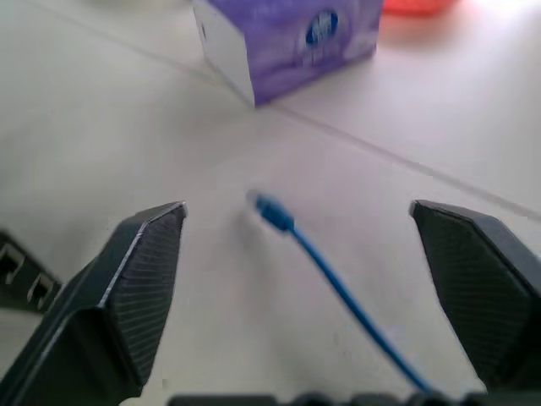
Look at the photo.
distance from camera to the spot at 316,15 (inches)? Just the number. 9.3
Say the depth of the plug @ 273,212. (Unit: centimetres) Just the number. 18.1
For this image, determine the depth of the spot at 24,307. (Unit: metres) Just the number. 0.148
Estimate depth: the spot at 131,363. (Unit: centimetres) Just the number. 6.3
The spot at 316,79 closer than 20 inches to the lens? Yes
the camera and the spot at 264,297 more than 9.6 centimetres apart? Yes
